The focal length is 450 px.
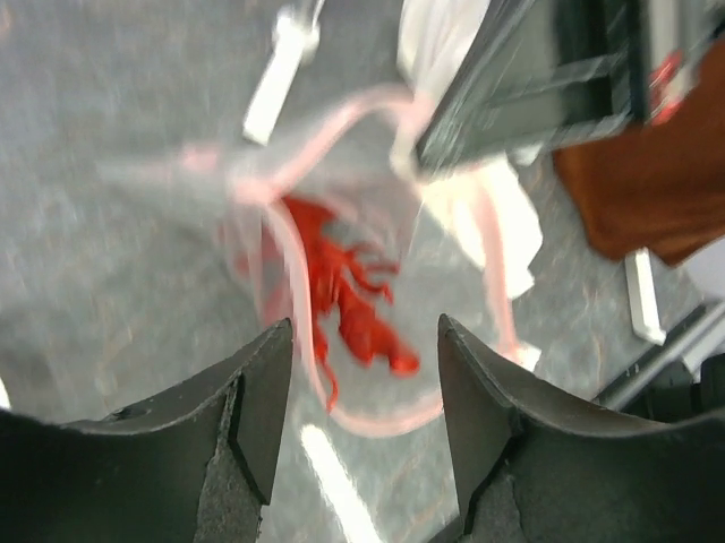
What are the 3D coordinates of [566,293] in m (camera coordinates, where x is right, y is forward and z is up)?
(0.264, 0.589, -0.027)

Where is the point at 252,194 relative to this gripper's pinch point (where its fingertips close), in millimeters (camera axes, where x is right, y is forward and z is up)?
(-41, 14, 48)

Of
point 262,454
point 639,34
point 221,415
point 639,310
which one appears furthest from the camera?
point 639,310

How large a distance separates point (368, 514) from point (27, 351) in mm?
308

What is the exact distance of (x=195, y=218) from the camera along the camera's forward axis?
17.09 inches

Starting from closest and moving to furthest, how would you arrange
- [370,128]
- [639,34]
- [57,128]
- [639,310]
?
[639,34]
[57,128]
[370,128]
[639,310]

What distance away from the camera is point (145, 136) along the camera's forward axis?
44.8 cm

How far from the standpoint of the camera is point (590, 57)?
0.17 m

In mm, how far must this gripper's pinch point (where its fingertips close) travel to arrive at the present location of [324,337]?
282

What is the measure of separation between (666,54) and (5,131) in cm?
49.9

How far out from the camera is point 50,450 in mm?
40

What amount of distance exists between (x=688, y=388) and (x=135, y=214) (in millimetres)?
632

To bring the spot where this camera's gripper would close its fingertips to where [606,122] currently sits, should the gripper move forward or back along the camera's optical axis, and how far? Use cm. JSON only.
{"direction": "forward", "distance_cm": 2.4}

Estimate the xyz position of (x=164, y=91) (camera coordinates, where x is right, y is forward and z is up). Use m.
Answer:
(-0.221, 0.477, 0.198)

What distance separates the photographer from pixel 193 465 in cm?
6.3

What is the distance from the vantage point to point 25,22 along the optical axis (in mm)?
446

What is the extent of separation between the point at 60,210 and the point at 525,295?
1.662ft

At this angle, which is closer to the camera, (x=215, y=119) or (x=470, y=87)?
(x=470, y=87)

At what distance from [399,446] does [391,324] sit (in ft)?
0.40

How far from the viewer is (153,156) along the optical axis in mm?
442

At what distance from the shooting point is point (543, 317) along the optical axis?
55.6cm

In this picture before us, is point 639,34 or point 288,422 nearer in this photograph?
point 639,34

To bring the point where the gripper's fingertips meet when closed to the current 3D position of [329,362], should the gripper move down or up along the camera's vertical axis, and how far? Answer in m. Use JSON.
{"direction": "down", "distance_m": 0.066}

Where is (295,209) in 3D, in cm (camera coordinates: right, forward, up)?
(-7.8, 47.3, 6.8)

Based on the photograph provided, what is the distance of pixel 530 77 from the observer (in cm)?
17.1

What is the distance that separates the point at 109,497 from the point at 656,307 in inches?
29.83

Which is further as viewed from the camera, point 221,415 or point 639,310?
point 639,310
